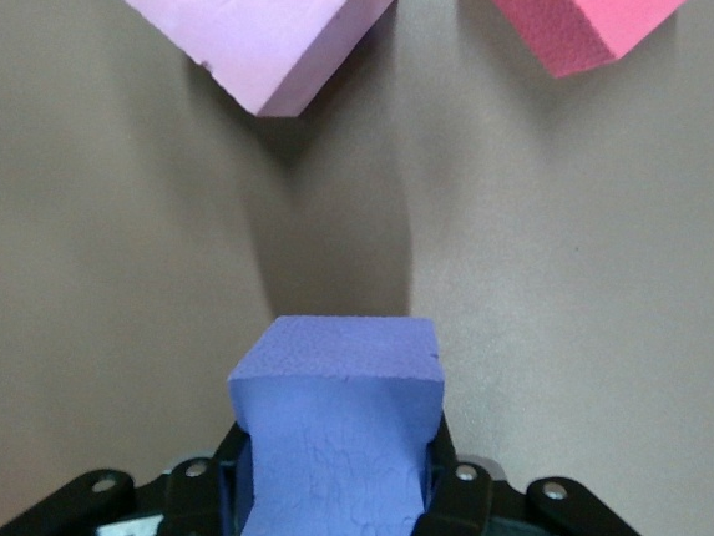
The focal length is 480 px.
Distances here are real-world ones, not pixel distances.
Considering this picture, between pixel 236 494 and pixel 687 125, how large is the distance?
0.211 m

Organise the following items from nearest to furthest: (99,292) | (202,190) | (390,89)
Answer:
(390,89)
(202,190)
(99,292)

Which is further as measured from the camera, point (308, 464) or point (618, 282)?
point (618, 282)

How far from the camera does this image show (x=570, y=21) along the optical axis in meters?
0.139

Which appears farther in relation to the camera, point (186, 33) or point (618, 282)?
point (618, 282)

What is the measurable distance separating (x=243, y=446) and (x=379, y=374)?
4.2 cm

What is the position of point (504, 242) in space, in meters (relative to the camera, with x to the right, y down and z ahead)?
(0.065, -0.011, 0.210)

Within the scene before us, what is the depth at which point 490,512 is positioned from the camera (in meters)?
0.103

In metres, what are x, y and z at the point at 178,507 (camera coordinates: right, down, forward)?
(-0.036, 0.048, 0.099)

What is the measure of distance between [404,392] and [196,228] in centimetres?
13.8

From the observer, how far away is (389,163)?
0.205 m

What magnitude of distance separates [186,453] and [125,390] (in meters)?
0.046

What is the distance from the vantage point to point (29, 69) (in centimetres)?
20.9

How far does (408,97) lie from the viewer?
0.197m

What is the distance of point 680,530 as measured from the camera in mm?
244

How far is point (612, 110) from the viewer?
190 millimetres

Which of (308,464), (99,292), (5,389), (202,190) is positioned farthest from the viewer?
(5,389)

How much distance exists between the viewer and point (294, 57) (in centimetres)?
14.1

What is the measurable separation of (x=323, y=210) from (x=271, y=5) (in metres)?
0.092

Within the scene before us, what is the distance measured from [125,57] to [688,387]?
0.292 m

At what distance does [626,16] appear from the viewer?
0.421 ft

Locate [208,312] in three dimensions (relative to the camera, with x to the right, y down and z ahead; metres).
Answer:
(-0.071, 0.021, 0.235)

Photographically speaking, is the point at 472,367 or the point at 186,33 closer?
the point at 186,33
